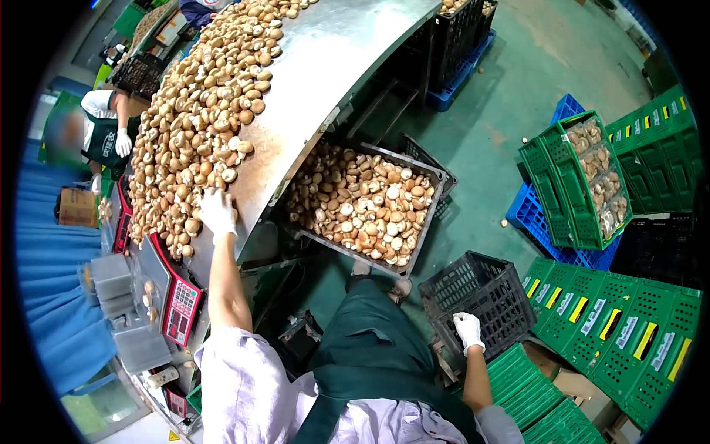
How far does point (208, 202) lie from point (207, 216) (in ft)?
0.121

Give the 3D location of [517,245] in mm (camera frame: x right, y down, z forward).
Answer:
(919, 110, 1128)

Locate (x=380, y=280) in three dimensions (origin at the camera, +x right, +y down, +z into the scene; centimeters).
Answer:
(10.0, 29.7, 125.1)

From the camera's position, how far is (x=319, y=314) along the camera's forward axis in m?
1.326

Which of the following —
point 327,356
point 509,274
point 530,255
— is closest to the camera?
point 327,356

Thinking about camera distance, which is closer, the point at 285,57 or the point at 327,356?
the point at 327,356

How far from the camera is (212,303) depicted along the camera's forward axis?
306 mm

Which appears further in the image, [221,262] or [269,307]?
[269,307]

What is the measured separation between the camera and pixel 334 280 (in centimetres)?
133.0

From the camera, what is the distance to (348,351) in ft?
1.465

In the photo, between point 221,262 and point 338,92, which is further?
point 338,92

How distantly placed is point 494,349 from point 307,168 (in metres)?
1.016

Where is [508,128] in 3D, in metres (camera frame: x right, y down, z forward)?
(0.906, -0.613, 1.102)

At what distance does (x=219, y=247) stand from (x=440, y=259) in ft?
3.595

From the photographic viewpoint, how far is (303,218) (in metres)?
0.823

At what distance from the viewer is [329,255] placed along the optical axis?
4.171 feet

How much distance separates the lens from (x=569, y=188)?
0.687 m

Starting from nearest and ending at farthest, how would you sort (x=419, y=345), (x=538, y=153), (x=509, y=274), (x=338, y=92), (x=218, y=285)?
1. (x=218, y=285)
2. (x=338, y=92)
3. (x=419, y=345)
4. (x=509, y=274)
5. (x=538, y=153)

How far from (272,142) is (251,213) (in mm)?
190

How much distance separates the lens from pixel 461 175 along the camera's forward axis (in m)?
1.186

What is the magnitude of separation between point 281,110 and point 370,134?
695 mm

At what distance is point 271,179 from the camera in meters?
0.528

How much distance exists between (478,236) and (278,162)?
1.138 metres
